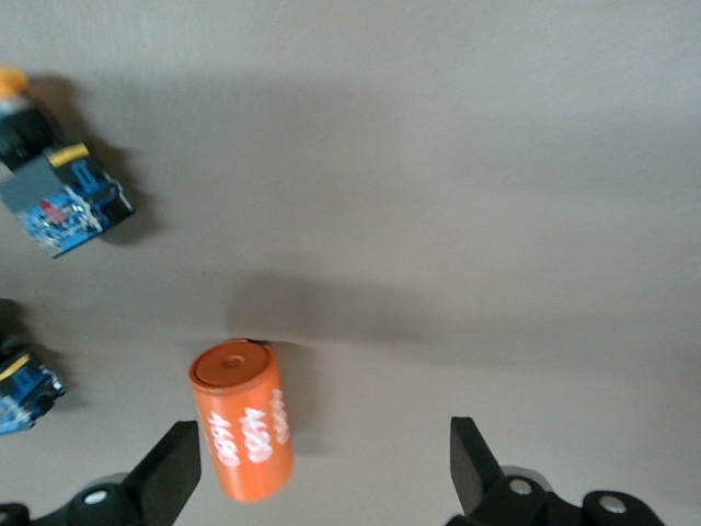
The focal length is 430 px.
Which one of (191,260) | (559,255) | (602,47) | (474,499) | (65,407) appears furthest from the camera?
(65,407)

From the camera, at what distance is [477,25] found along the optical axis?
0.557 feet

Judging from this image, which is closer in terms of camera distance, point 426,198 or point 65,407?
point 426,198

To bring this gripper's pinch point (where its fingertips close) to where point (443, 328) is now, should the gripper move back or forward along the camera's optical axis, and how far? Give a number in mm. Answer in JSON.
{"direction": "forward", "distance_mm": 63}

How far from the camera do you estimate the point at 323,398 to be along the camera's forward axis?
25.5 centimetres

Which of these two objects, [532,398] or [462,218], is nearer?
[462,218]

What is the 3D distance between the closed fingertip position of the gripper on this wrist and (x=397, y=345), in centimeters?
8.1

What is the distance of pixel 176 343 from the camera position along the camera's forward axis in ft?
0.82

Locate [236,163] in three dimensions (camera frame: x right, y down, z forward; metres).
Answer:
(-0.056, -0.050, 0.202)

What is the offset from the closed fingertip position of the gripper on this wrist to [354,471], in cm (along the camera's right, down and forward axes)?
(1.1, 7.1, 11.2)

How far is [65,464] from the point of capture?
0.30 meters

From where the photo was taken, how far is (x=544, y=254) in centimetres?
20.6

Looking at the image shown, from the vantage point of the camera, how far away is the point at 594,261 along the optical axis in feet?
0.67

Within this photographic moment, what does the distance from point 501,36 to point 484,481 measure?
16.3cm

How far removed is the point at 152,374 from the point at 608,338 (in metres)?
0.26

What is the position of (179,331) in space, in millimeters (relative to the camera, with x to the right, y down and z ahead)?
(-101, 37, 245)

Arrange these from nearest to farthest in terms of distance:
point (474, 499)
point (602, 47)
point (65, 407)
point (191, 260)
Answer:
point (474, 499)
point (602, 47)
point (191, 260)
point (65, 407)

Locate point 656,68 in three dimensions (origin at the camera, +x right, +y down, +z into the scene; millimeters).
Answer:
(122, -81, 170)

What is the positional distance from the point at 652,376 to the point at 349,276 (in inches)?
6.79

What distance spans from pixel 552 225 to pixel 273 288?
0.470 ft

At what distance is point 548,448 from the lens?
0.25 m

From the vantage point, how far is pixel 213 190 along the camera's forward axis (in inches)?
8.19

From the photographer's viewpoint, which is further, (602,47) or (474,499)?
(602,47)

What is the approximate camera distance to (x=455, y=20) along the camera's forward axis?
0.556 feet

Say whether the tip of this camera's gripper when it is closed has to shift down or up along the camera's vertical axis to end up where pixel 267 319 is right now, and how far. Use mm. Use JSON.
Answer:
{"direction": "up", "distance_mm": 34}

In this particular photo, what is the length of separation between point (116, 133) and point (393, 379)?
192 millimetres

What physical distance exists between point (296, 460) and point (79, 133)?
227mm
